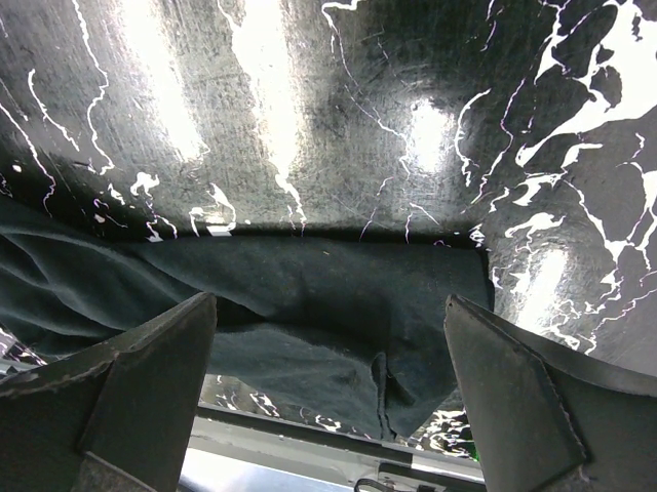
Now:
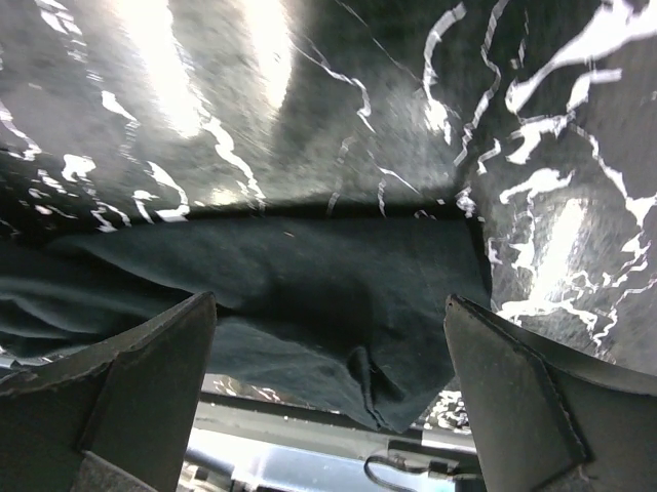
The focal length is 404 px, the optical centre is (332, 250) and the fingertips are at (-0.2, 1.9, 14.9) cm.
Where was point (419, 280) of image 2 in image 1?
[434, 298]
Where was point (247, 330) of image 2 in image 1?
[278, 336]
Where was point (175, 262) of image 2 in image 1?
[218, 272]
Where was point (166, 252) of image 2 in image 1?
[212, 262]
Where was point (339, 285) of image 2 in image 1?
[364, 300]
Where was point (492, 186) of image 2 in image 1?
[499, 223]
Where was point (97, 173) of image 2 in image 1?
[159, 190]
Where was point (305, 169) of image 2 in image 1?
[347, 199]
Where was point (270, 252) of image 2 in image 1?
[305, 268]
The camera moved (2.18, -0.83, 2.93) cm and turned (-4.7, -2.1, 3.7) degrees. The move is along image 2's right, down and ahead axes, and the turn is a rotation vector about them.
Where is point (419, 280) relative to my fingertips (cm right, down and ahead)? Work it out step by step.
Same point in image 1: (434, 298)
Lens distortion: small
With the camera's turn undone = (434, 298) rotated by (4.7, 2.1, -3.7) degrees = (451, 258)
Shift in x = 451 - 419 = 32 px
Pixels from centre = 451 - 332 = 119 px
Depth = (focal length · move right - pixels from centre · move ahead) / shift = (404 · 2.18 - 119 · 2.93) / 32 = (880.72 - 348.67) / 32 = 532.05 / 32 = 16.6 cm
Right of the camera = (x - centre x) · depth / focal length = (419 - 332) · 16.6 / 404 = 3.6 cm
Down from the camera = (y - centre y) · depth / focal length = (280 - 250) · 16.6 / 404 = 1.2 cm
Offset = (right, down, depth) - fingertips = (3.6, 1.2, 16.6) - (-0.2, 1.9, 14.9) = (3.8, -0.7, 1.7) cm
Would closing now pinch that exact spot? no
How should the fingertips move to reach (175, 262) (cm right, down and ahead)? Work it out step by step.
Same point in image 1: (218, 272)
Lens distortion: small
With the camera's turn undone = (218, 272) rotated by (4.7, 2.1, -3.7) degrees = (235, 246)
Shift in x = 235 - 175 = 60 px
Pixels from centre = 235 - 332 = -97 px
Depth = (focal length · move right - pixels from centre · move ahead) / shift = (404 · 2.18 - (-97) · 2.93) / 60 = (880.72 - (-284.21)) / 60 = 1164.93 / 60 = 19.4 cm
Right of the camera = (x - centre x) · depth / focal length = (175 - 332) · 19.4 / 404 = -7.5 cm
Down from the camera = (y - centre y) · depth / focal length = (262 - 250) · 19.4 / 404 = 0.6 cm
Offset = (right, down, depth) - fingertips = (-7.5, 0.6, 19.4) - (-0.2, 1.9, 14.9) = (-7.3, -1.3, 4.5) cm
Would closing now pinch that exact spot? no
